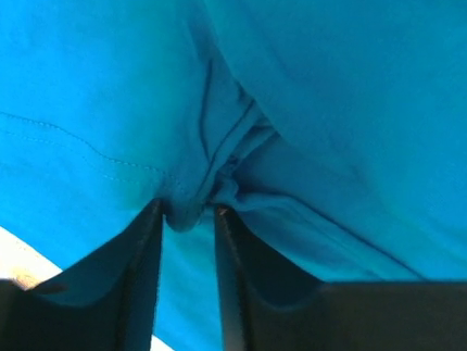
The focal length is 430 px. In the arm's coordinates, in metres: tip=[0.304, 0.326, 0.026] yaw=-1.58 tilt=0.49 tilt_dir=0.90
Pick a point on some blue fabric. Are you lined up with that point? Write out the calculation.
Blue fabric: pixel (311, 59)
Where the gripper would land: (187, 206)
Offset right in the image ≈ 0.033 m
Offset up in the image ≈ 0.057 m
Image right, in the arm's axes = (cos(yaw), sin(yaw)) = (cos(-1.58), sin(-1.58)) = (-0.009, -1.000)
Image up, in the arm's axes = (-sin(yaw), cos(yaw)) = (1.000, -0.009)
Move = offset right × image right + offset up × image up = 0.033 × (-0.009, -1.000) + 0.057 × (1.000, -0.009) = (0.057, -0.034) m
New position = tip + move = (0.304, 0.326) + (0.057, -0.034) = (0.361, 0.292) m
Length of the move = √(0.057² + (-0.034)²) = 0.066 m
Lined up (within 0.02 m)? 0.066 ≥ 0.02, so no
